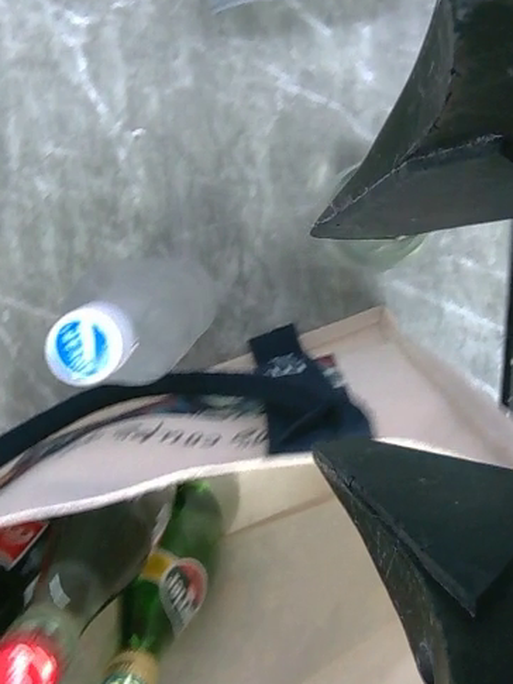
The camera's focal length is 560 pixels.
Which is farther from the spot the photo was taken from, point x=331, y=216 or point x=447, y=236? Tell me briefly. That would be point x=447, y=236.
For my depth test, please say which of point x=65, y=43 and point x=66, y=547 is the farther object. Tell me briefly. Point x=65, y=43 is the more distant one.
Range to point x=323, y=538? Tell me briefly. Approximately 41.6 cm.
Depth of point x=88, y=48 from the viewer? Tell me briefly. It's about 39.8 cm away.
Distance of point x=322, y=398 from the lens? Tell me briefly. That's 21.0 cm.
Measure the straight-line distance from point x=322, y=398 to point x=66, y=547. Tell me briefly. approx 14.9 cm
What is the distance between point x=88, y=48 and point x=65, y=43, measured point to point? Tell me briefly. The distance is about 1.7 cm.
